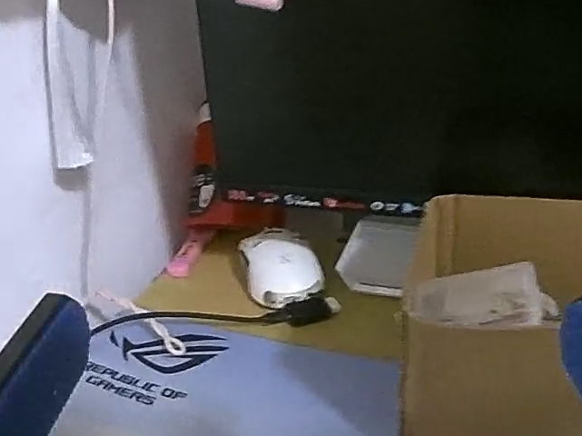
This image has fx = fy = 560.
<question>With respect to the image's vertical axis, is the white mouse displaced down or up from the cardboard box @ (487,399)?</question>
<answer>up</answer>
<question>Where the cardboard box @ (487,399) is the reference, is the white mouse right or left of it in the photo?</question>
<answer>left</answer>
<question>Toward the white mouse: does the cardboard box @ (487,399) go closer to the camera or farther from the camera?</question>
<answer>farther</answer>
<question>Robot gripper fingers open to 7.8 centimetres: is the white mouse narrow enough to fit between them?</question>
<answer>yes</answer>
